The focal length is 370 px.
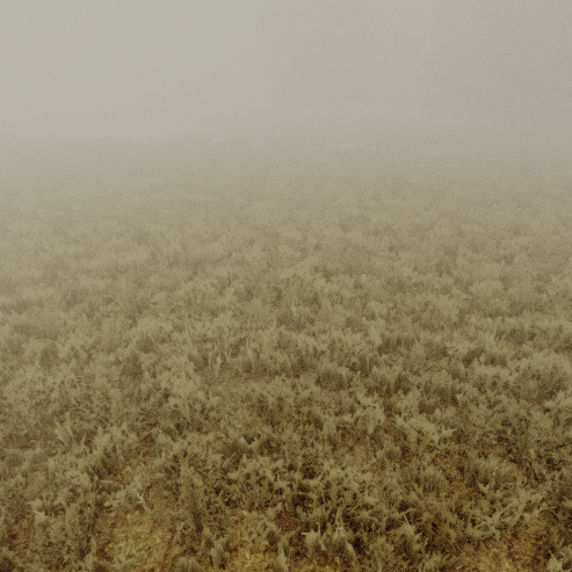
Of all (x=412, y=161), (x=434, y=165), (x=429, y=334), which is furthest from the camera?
(x=412, y=161)

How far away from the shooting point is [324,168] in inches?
724

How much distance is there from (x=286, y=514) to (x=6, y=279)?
6.69 meters

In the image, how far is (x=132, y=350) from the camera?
5.51 m

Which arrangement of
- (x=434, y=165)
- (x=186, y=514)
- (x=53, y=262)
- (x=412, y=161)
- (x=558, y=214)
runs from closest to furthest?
(x=186, y=514), (x=53, y=262), (x=558, y=214), (x=434, y=165), (x=412, y=161)

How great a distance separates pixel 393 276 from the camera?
7372mm

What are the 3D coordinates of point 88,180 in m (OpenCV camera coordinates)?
(-8.47, -4.54, 16.00)

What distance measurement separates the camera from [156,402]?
465 centimetres

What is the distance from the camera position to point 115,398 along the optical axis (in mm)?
4172

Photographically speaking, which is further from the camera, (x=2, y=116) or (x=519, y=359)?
(x=2, y=116)

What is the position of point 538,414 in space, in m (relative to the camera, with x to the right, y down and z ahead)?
(2.96, 1.51, 4.33)

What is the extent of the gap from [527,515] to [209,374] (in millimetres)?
3851

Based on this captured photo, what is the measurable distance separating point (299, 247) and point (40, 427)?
6335 millimetres

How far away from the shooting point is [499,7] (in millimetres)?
31152

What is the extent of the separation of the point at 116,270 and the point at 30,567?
19.8ft

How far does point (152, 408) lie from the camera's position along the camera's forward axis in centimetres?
437

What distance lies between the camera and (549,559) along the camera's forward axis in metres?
3.11

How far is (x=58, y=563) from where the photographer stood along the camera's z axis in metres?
3.26

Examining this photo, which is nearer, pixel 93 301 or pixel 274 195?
pixel 93 301

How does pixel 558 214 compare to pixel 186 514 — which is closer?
pixel 186 514
